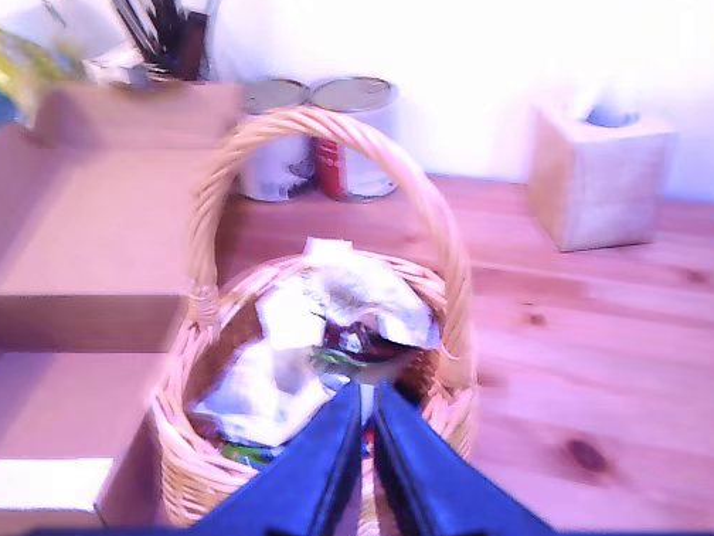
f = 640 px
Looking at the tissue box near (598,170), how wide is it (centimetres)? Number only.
14.0
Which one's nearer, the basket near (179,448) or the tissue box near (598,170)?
basket
